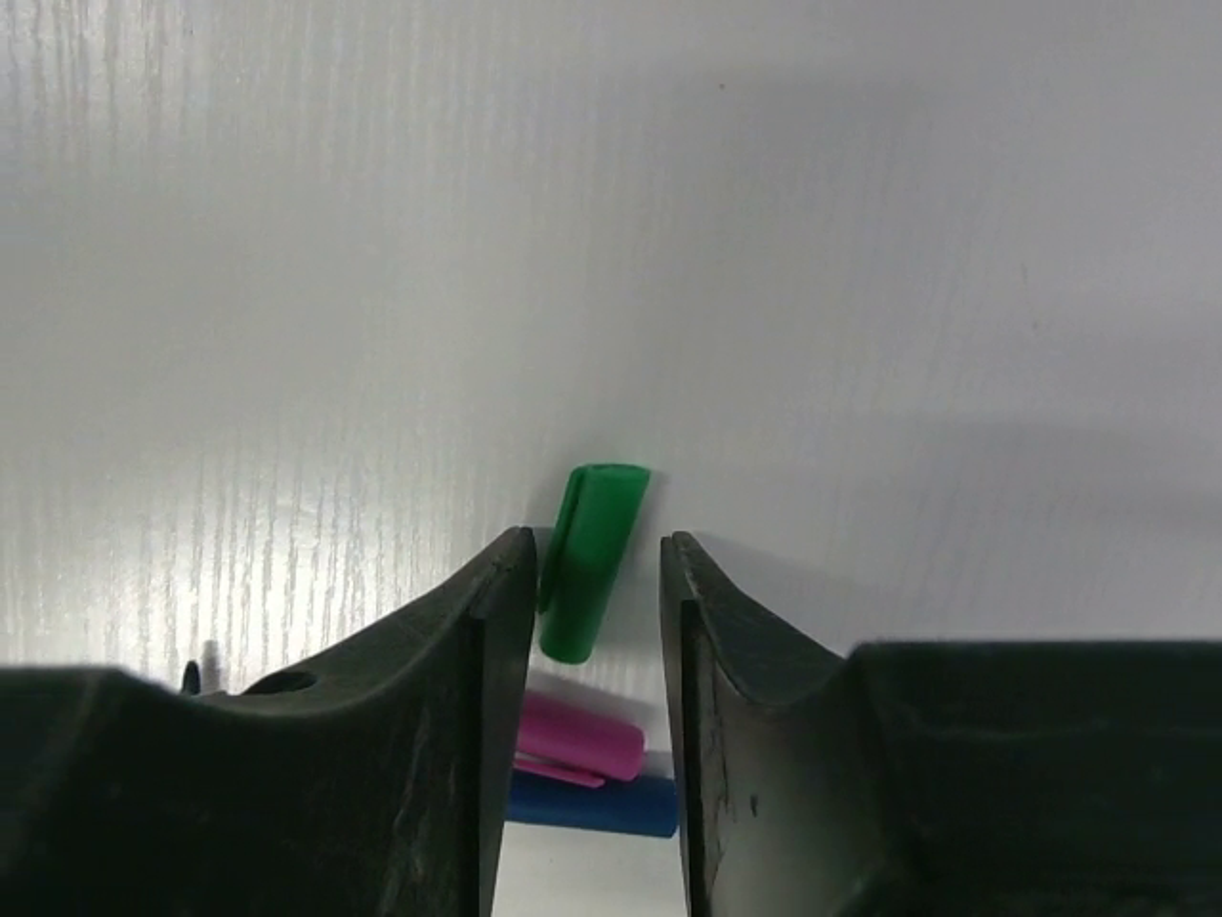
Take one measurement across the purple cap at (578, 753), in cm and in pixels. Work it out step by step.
Real size ≈ 1.5 cm
Edges: (571, 782), (588, 714)
Size in pixels = √((588 - 571)² + (782 - 714)²) = 70 px
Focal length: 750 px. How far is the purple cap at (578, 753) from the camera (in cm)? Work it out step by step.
Depth = focal length · real size / size in pixels = 750 · 1.5 / 70 = 16.1 cm
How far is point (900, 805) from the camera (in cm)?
3.1
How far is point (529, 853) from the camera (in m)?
0.168
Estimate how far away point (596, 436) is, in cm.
14.7
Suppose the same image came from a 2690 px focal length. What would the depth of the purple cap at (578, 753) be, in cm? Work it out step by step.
Depth = focal length · real size / size in pixels = 2690 · 1.5 / 70 = 57.6 cm
